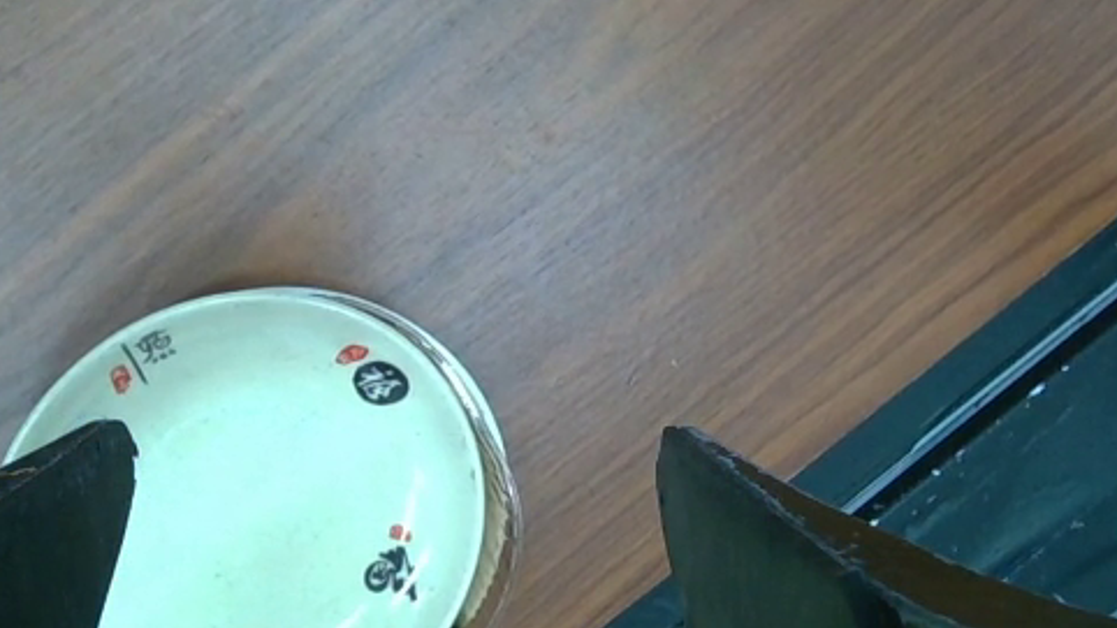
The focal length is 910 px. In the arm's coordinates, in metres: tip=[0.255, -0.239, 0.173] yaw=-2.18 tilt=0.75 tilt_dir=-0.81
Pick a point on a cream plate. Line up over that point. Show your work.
Cream plate: at (307, 529)
Spot straight below the gripper: (328, 324)
Gap right in the picture ≈ -0.006 m
Gap up in the picture ≈ -0.070 m
Picture right, in the arm's axes = (cos(yaw), sin(yaw)) = (cos(-2.18), sin(-2.18)) = (-0.572, -0.820)
Picture up, in the arm's axes = (-sin(yaw), cos(yaw)) = (0.820, -0.572)
Move = gap right × picture right + gap up × picture up = -0.006 × (-0.572, -0.820) + (-0.070) × (0.820, -0.572) = (-0.054, 0.045) m
Target = tip + move = (0.255, -0.239) + (-0.054, 0.045) = (0.201, -0.194) m
Distance to move = √((-0.054)² + 0.045²) = 0.070 m
Lined up already (within 0.02 m)? 0.070 ≥ 0.02, so no
